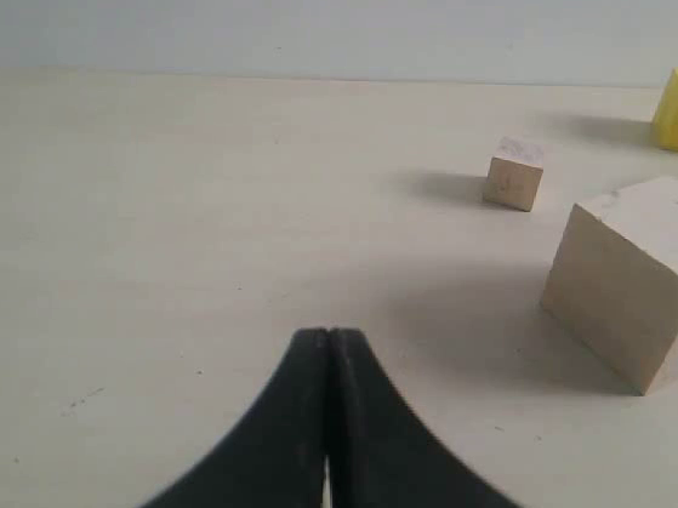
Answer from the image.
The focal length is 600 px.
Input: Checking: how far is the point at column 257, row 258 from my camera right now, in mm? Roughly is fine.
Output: around 411 millimeters
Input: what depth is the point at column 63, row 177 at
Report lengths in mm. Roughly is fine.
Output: around 475 millimeters
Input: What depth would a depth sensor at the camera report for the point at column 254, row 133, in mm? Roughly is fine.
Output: around 549 millimeters
